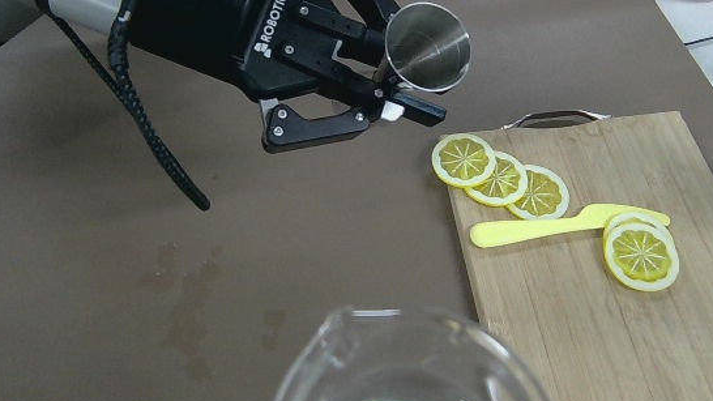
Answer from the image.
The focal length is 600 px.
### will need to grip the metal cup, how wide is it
2.1 inches

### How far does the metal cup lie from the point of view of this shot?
14.8 inches

